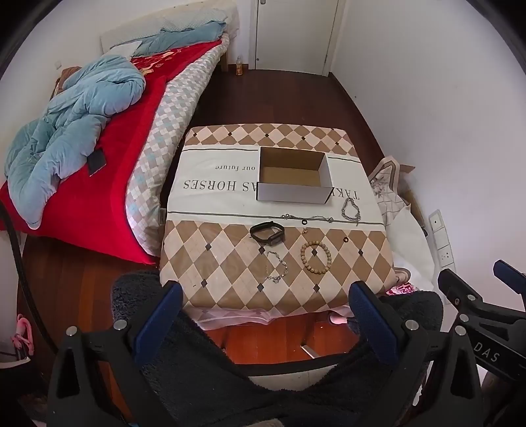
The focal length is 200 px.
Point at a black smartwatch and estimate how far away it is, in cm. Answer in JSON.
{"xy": [278, 236], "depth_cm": 42.7}
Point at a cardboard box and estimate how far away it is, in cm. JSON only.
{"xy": [291, 175], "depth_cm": 53.8}
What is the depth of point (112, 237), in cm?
51.3
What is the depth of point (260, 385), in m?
0.32
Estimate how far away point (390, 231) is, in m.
0.76
